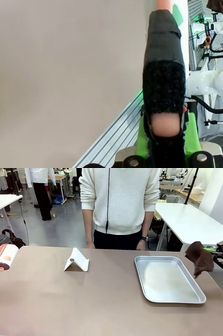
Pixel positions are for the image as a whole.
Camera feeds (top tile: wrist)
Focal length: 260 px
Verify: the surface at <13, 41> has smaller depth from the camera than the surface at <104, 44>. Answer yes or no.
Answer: yes
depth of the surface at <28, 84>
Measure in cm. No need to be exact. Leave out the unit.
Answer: 35
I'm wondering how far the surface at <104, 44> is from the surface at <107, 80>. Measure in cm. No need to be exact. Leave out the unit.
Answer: 8
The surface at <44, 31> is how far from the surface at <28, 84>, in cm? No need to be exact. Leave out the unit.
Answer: 9
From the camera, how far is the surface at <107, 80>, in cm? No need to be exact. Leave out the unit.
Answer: 55
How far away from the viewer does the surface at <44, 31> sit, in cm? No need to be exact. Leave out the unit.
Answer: 38
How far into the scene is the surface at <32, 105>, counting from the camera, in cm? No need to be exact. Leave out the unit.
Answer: 36
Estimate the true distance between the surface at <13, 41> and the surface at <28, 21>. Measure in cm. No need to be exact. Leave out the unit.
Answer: 4
